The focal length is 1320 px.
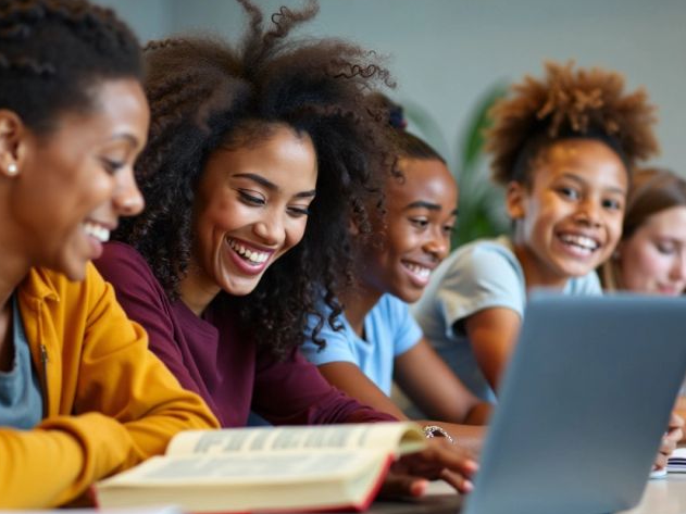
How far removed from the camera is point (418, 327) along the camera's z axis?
103 inches

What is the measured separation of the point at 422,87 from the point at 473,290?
3400 millimetres

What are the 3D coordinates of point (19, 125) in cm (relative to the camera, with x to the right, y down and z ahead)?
(-31, -13, 127)

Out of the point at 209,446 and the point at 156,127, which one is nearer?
the point at 209,446

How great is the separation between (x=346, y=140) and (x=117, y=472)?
78 centimetres

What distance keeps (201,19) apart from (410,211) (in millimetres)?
4272

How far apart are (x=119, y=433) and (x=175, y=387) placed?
0.53ft

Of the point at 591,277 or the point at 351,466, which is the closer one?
the point at 351,466

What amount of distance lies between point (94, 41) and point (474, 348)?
1456 mm

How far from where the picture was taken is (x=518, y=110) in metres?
2.87

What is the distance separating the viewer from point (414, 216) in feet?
7.88

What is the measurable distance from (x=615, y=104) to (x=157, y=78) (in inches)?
51.0

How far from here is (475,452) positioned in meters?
1.92

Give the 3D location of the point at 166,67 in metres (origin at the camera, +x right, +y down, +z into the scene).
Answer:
(-0.24, -0.26, 1.83)

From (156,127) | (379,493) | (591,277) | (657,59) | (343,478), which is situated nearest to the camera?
(343,478)

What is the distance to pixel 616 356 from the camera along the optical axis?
117cm

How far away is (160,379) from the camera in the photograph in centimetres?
145

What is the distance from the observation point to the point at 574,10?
560cm

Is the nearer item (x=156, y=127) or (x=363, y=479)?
(x=363, y=479)

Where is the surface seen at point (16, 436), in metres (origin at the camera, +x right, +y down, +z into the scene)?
(-0.29, 0.16, 1.17)

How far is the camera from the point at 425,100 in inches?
232

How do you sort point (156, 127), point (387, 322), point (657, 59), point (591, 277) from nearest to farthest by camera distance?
point (156, 127)
point (387, 322)
point (591, 277)
point (657, 59)

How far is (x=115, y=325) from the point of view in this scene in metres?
1.50
